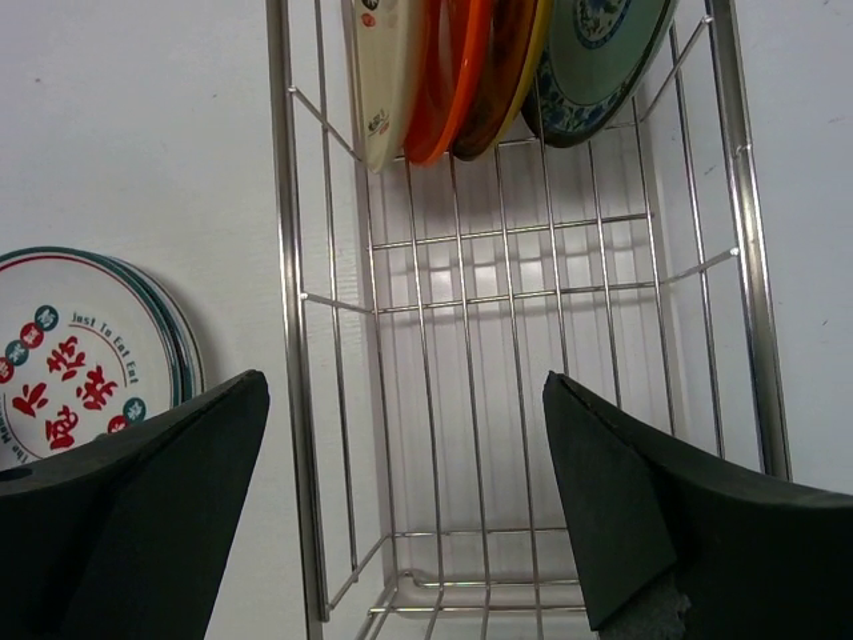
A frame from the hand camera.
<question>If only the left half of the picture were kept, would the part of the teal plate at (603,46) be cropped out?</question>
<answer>yes</answer>
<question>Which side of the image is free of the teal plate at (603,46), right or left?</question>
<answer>left</answer>
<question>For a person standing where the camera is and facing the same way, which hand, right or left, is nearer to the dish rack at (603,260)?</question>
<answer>right</answer>
